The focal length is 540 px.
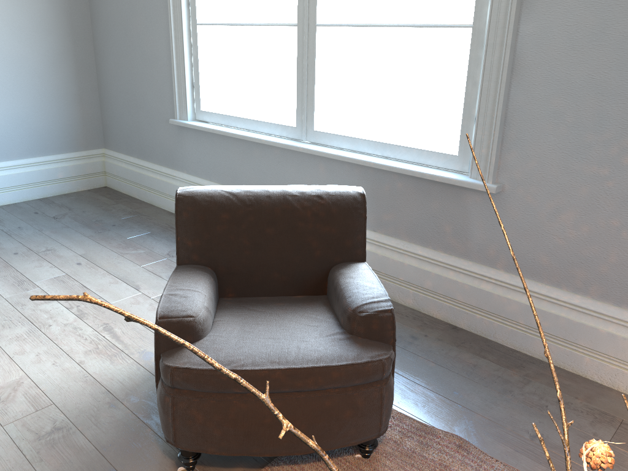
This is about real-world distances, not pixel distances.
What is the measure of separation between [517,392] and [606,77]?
1.32 meters

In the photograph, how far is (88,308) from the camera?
115 inches

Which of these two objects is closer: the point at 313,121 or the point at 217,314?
the point at 217,314

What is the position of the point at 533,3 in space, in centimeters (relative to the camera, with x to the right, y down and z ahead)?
(90, -94, 224)

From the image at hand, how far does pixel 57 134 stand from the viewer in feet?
15.7

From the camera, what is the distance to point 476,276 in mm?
2690

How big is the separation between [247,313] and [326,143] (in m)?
1.48

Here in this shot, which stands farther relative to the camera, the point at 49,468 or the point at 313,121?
the point at 313,121

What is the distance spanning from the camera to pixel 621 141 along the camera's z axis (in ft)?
7.01

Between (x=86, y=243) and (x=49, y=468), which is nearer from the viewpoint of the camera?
(x=49, y=468)

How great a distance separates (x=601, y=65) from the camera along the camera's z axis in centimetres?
212

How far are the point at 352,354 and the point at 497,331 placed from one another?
1217 millimetres

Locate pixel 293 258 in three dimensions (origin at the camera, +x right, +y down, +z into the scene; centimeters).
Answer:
(-9, 11, 225)

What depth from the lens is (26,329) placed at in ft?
8.84

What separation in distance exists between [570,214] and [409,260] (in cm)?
87

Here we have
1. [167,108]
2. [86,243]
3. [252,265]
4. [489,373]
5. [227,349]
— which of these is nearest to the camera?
[227,349]

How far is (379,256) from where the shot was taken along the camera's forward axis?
10.1 ft

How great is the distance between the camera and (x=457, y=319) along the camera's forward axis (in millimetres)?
2807

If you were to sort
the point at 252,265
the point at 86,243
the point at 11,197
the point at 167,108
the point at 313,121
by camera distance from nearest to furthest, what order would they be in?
the point at 252,265 → the point at 313,121 → the point at 86,243 → the point at 167,108 → the point at 11,197

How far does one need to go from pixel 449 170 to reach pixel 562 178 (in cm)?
57

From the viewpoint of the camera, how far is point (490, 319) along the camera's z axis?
2682 millimetres

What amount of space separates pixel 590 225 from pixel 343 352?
1.27 m

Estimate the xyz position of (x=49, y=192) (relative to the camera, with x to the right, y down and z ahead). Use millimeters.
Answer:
(-2344, -347, 4829)
